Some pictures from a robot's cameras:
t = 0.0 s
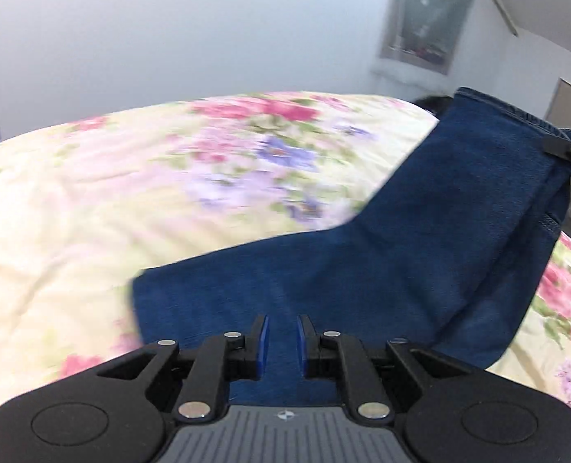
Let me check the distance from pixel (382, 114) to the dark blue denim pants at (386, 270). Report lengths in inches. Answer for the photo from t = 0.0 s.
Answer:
22.2
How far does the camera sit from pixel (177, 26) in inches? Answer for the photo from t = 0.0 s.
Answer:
50.9
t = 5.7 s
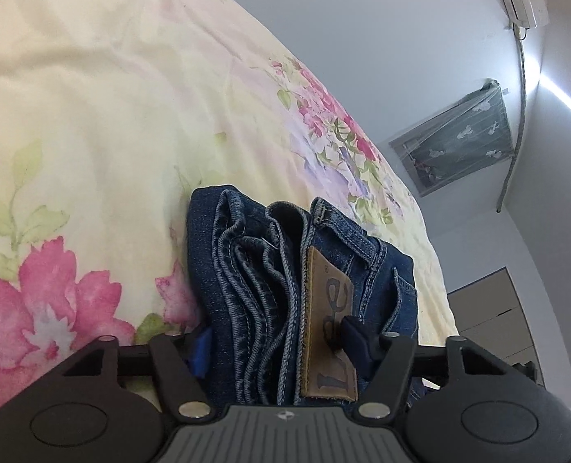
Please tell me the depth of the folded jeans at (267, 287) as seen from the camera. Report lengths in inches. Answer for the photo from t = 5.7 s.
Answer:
5.4
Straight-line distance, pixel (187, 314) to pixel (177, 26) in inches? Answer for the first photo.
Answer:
64.4
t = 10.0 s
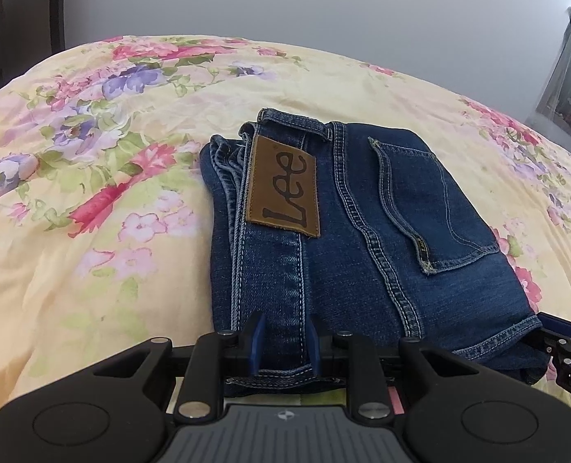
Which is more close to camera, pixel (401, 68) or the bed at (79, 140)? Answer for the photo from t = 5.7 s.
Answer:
bed at (79, 140)
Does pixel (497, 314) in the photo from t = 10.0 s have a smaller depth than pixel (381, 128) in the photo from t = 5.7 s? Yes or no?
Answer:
yes
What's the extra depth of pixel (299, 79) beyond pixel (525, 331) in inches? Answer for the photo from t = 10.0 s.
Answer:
12.4
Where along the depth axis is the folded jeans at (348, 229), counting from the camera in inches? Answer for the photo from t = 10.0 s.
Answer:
8.2
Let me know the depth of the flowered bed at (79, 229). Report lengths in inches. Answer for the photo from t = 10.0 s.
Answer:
7.7
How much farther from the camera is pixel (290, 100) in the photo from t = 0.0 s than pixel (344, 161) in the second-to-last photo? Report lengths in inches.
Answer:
9.7
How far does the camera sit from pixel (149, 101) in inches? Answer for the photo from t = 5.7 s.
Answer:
6.8
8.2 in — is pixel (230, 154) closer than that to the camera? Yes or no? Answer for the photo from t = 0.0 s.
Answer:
no
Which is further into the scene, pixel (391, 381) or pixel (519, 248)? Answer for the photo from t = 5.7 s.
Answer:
pixel (519, 248)
